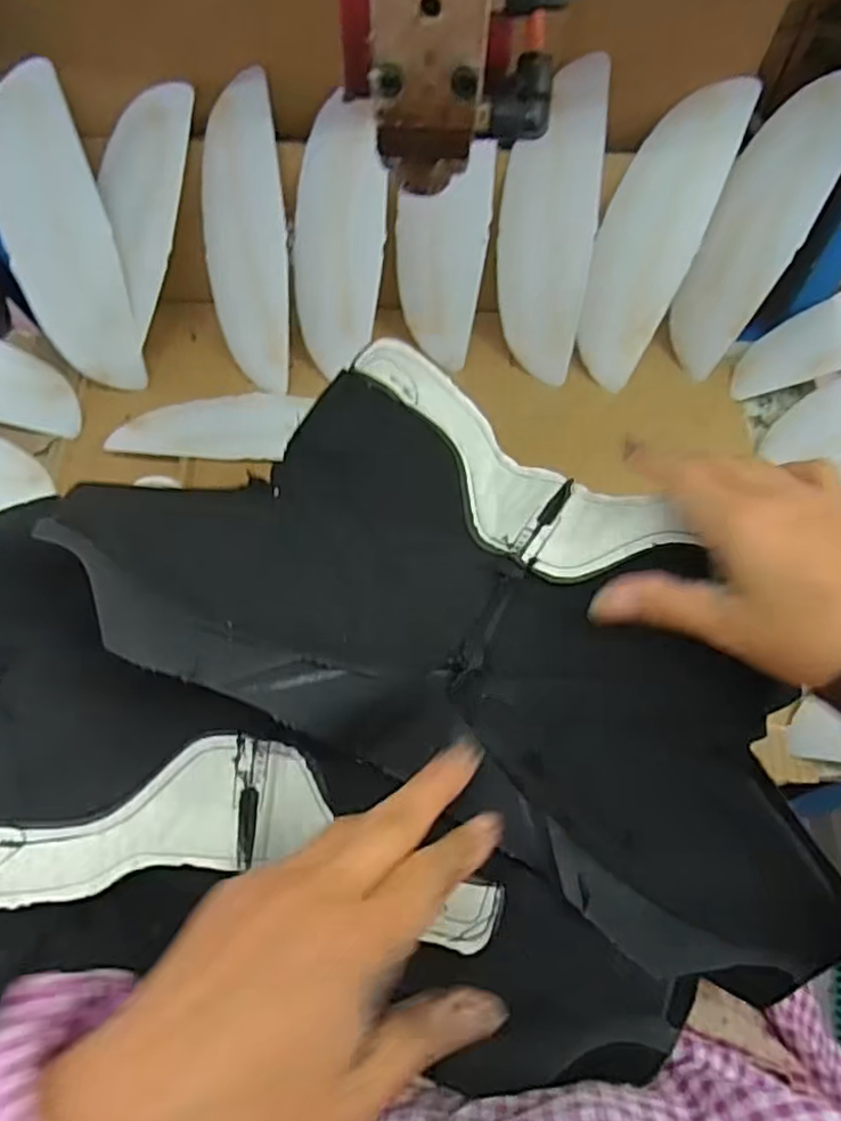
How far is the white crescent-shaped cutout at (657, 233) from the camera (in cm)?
55.5
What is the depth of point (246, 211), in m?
0.554
